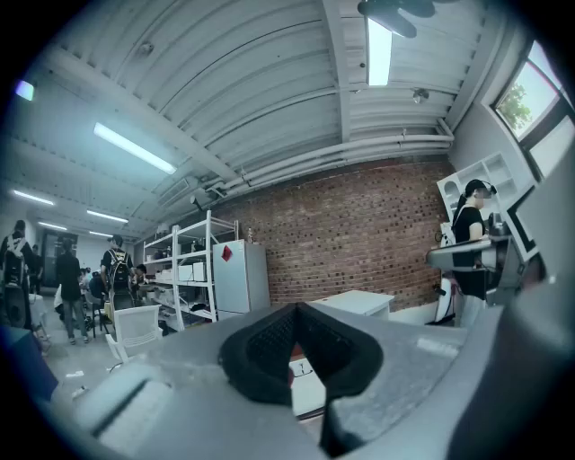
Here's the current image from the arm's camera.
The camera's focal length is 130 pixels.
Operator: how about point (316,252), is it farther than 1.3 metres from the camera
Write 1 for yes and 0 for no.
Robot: 1
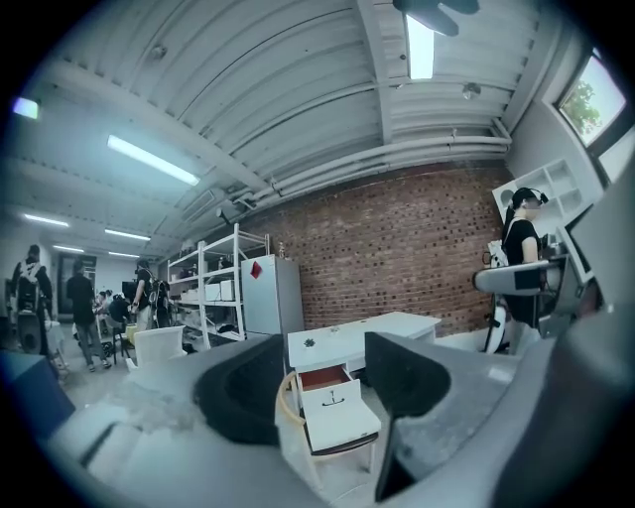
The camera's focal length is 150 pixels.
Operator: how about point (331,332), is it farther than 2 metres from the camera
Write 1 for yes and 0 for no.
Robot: 0
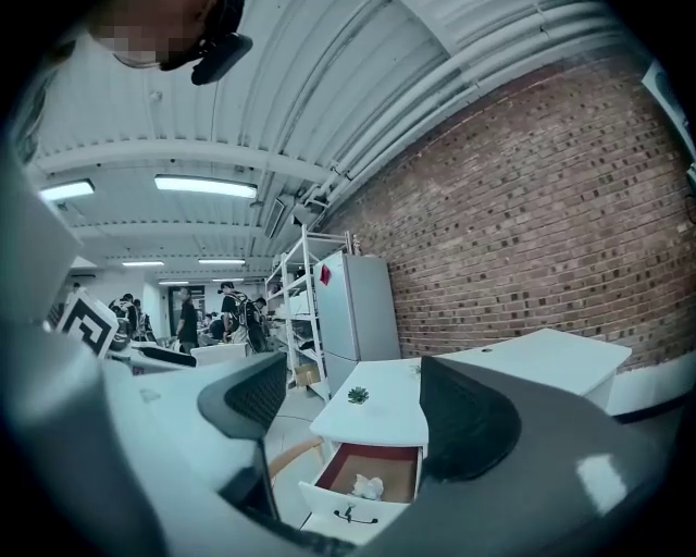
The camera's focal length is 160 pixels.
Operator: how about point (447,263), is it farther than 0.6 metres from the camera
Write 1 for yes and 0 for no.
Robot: 1
